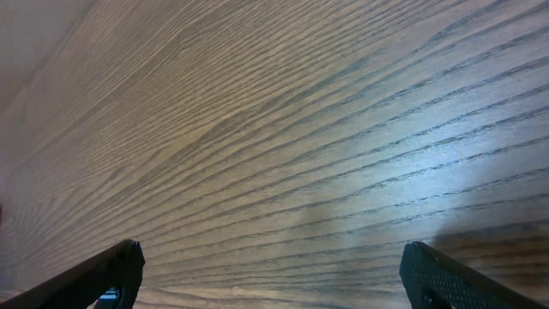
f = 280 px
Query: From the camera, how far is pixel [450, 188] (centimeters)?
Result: 12.5 cm
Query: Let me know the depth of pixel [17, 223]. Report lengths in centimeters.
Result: 47.5 cm
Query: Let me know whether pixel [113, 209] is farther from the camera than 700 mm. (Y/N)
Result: N
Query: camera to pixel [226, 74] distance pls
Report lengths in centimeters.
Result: 21.7 cm
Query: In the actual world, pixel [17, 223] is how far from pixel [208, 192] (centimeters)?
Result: 47.8 cm
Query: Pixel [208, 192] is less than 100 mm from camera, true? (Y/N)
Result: N
